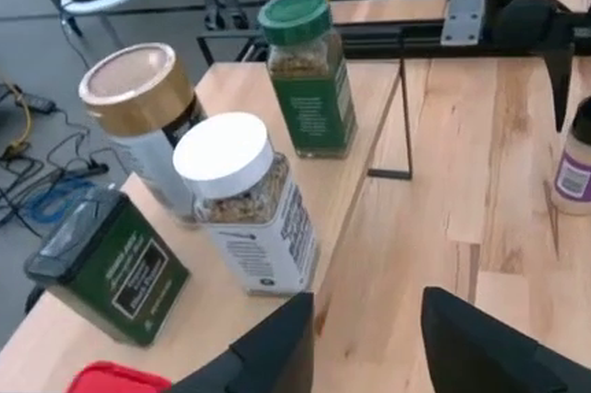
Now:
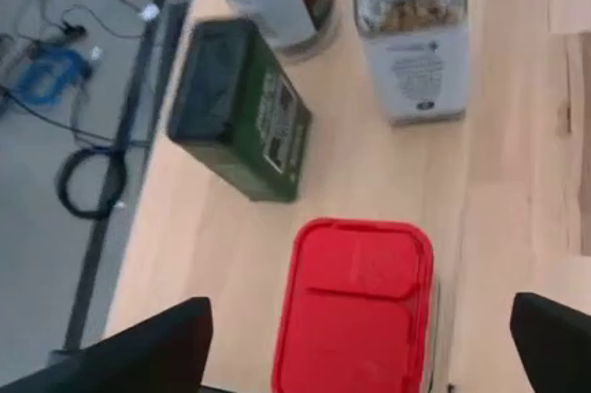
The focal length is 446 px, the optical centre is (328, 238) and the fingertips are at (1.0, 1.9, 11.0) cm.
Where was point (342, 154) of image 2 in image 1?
[202, 311]
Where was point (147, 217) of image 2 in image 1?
[24, 335]
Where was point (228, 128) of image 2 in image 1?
[68, 272]
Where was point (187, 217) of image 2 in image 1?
[55, 344]
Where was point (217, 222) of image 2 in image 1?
[77, 354]
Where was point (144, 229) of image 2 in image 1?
[19, 343]
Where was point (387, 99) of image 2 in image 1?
[236, 272]
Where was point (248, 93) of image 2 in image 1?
[101, 248]
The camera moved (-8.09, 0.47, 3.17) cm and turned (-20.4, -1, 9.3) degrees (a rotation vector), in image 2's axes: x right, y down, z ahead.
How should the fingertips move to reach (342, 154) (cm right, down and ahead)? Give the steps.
Match in image 1: (202, 311)
Lens distortion: small
With the camera's turn undone = (202, 311) rotated by (20.4, 1, -9.3) degrees = (211, 170)
Disparity in x = 211 − 342 = -131 px
Pixels from centre = 211 − 328 = -117 px
Depth = (focal length × move right − pixels from centre × move ahead) ÷ disparity = (446 × (-8.09) − (-117) × 3.17) ÷ (-131) = (-3608.14 − (-370.89)) ÷ (-131) = -3237.25 ÷ (-131) = 24.7 cm
Right of the camera = (x − centre x) × depth ÷ focal length = (342 − 328) × 24.7 ÷ 446 = 0.8 cm
Down from the camera = (y − centre y) × depth ÷ focal length = (154 − 238) × 24.7 ÷ 446 = -4.7 cm
Offset = (right, down, depth) − fingertips = (0.8, -4.7, 24.7) − (1.0, 1.9, 11.0) = (-0.2, -6.6, 13.7) cm
Between the fingers? no
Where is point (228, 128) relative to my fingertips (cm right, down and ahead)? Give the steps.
Match in image 1: (68, 272)
Lens distortion: small
With the camera's turn undone = (68, 272) rotated by (20.4, 1, -9.3) degrees = (69, 154)
Disparity in x = 69 − 228 = -159 px
Pixels from centre = 69 − 328 = -259 px
Depth = (focal length × move right − pixels from centre × move ahead) ÷ disparity = (446 × (-8.09) − (-259) × 3.17) ÷ (-159) = (-3608.14 − (-821.03)) ÷ (-159) = -2787.11 ÷ (-159) = 17.5 cm
Right of the camera = (x − centre x) × depth ÷ focal length = (228 − 328) × 17.5 ÷ 446 = -3.9 cm
Down from the camera = (y − centre y) × depth ÷ focal length = (128 − 238) × 17.5 ÷ 446 = -4.3 cm
Offset = (right, down, depth) − fingertips = (-3.9, -4.3, 17.5) − (1.0, 1.9, 11.0) = (-4.9, -6.2, 6.5) cm
Between the fingers? no
